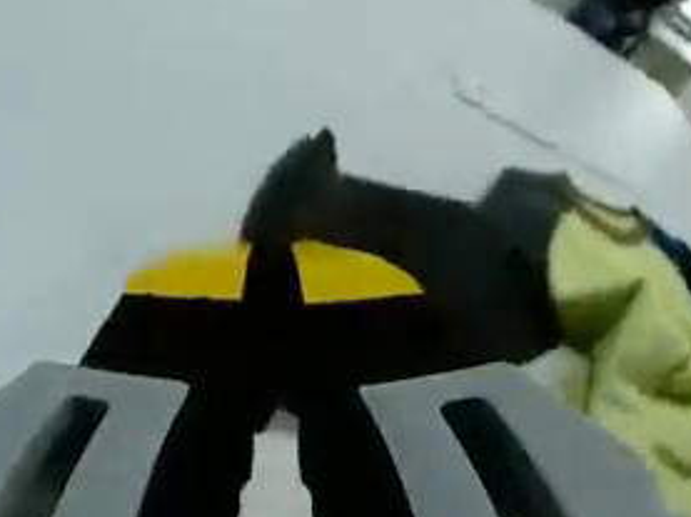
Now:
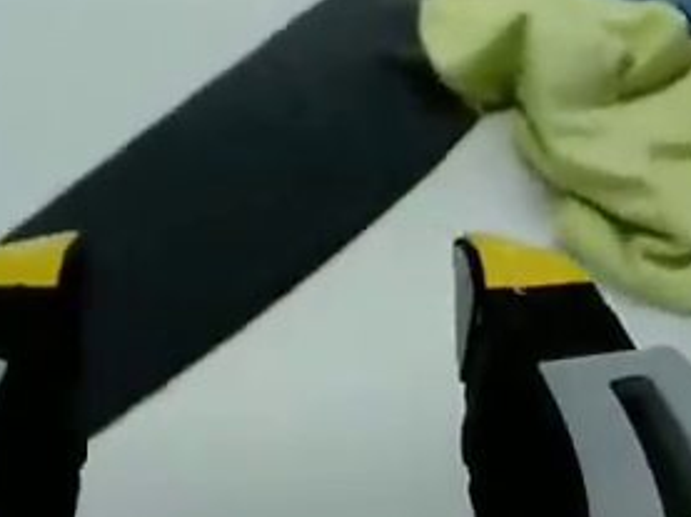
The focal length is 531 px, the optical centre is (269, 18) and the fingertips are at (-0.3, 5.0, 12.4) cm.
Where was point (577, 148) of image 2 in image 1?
[609, 414]
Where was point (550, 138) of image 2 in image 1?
[596, 395]
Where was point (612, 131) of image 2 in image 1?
[639, 415]
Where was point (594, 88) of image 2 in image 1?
[648, 374]
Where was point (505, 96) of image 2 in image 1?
[586, 341]
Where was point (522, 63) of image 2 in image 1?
[616, 323]
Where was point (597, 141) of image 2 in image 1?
[625, 417]
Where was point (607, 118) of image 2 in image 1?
[641, 403]
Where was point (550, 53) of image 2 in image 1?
[638, 325]
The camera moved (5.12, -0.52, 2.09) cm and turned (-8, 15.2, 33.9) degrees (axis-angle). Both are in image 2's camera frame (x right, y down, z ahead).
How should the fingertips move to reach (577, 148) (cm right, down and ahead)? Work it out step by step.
In image 1: (609, 414)
Lens distortion: too large to triangulate
Depth: about 22.3 cm
Right of the camera: about 15.1 cm
Down from the camera: about 6.4 cm
Offset = (right, down, depth) - fingertips = (15.1, 6.4, 22.3) - (-0.3, 5.0, 12.4) = (15.4, 1.4, 9.9) cm
Between the fingers? no
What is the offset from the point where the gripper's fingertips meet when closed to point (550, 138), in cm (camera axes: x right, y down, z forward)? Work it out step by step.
In image 1: (596, 395)
Lens distortion: too large to triangulate
Depth: about 23.1 cm
Right of the camera: about 13.8 cm
Down from the camera: about 5.9 cm
Offset = (right, down, depth) - fingertips = (13.8, 5.9, 23.1) - (-0.3, 5.0, 12.4) = (14.1, 0.9, 10.7) cm
Between the fingers? no
